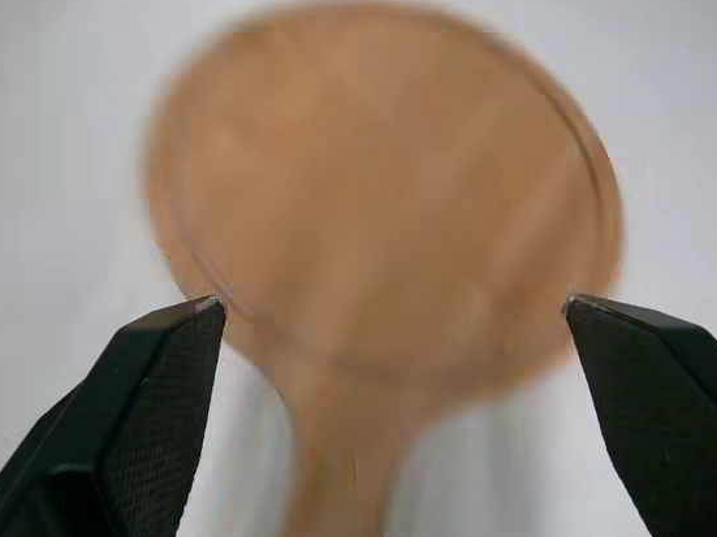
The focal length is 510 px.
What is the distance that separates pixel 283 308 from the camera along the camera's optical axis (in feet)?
0.592

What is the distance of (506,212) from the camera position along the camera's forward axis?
0.740 ft

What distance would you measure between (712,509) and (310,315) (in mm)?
132

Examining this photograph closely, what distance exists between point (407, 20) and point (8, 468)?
25.7cm

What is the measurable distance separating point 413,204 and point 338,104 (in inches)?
2.43

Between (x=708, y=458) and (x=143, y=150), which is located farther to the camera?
(x=143, y=150)

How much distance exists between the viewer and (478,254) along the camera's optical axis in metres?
0.213

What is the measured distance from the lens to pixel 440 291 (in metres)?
0.199

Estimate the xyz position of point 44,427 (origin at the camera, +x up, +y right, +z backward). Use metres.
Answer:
(-0.020, -0.039, -0.063)

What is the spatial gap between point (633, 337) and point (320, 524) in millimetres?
111

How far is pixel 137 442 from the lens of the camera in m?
0.064

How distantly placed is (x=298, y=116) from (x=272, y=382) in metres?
0.122

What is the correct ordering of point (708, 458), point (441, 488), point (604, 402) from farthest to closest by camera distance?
point (441, 488)
point (604, 402)
point (708, 458)

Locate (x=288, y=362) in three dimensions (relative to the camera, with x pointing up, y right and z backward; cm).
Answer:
(-3.1, -2.4, -17.2)

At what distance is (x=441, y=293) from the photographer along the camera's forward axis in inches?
7.84

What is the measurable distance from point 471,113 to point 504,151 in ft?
0.082

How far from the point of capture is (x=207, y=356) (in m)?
0.094

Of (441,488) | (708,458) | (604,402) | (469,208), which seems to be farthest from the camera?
(469,208)

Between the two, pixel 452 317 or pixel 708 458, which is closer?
pixel 708 458

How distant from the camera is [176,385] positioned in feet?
0.252

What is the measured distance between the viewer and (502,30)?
10.42 inches

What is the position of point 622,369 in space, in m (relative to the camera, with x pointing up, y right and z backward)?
(-0.017, 0.044, -0.084)
